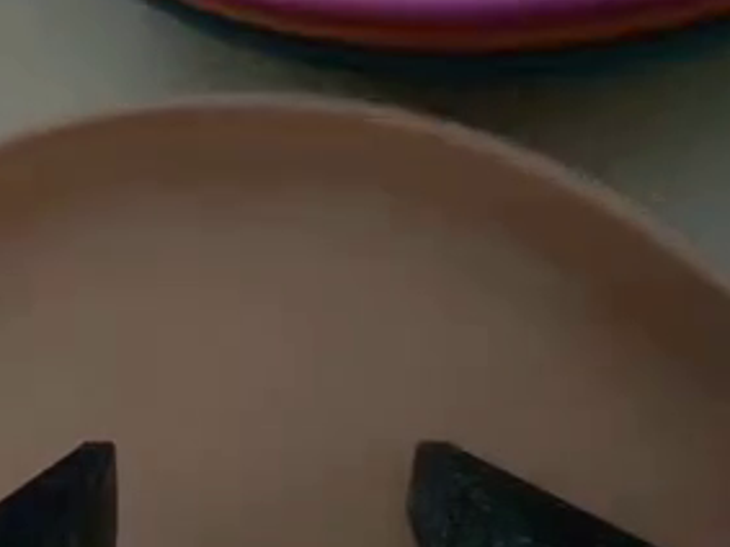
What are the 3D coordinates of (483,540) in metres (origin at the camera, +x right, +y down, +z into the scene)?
(0.012, 0.028, 0.088)

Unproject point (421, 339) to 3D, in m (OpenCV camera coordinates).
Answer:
(0.009, 0.011, 0.143)

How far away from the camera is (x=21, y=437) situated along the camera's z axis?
0.145 meters

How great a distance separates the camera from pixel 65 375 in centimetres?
14.7

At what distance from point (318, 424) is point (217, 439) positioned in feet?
0.060

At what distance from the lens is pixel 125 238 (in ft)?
0.482

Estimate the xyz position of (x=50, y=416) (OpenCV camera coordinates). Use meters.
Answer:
(-0.058, 0.026, 0.146)

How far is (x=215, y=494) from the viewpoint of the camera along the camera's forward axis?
14.6cm

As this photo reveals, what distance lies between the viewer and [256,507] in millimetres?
145

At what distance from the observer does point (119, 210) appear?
146 millimetres

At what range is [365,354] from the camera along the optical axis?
0.145 m

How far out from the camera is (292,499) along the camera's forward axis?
14.5 cm

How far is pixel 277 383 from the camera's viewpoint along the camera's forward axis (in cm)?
14.6
